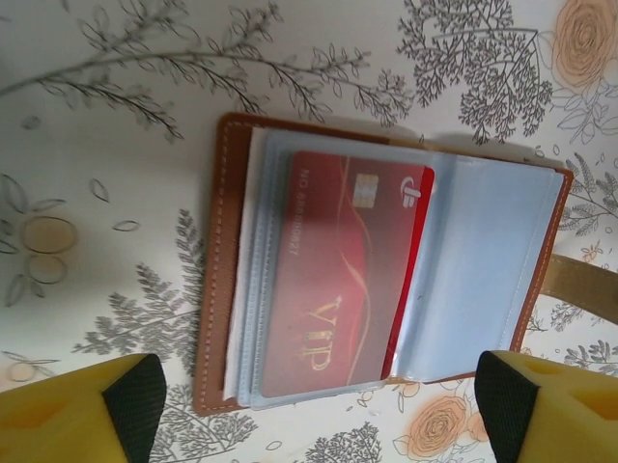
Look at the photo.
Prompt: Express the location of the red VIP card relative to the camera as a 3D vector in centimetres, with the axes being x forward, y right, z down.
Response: (12.3, 1.4, -0.6)

